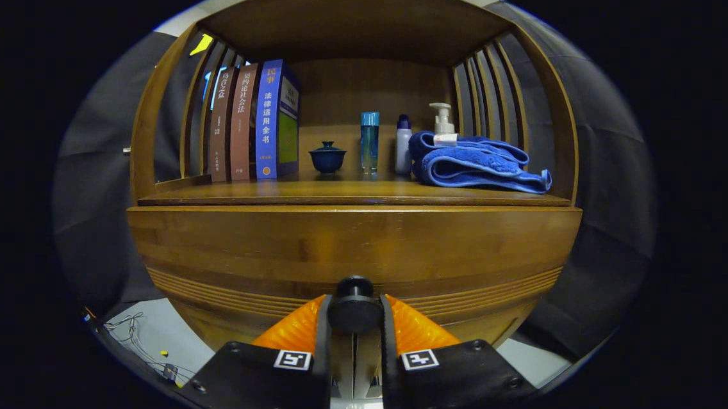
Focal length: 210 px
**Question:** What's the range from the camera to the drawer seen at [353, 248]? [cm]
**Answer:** 15.2

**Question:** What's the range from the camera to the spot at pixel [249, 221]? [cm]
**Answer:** 14.3

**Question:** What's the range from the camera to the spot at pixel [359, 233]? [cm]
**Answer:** 14.9

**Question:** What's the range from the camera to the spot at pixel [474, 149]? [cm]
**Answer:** 22.4

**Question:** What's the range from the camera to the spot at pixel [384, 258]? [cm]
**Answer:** 15.5

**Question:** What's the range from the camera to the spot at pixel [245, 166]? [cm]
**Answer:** 30.9

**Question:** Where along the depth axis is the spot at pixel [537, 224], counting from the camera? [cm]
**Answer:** 15.6

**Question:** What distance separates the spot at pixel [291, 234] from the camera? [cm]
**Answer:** 14.7

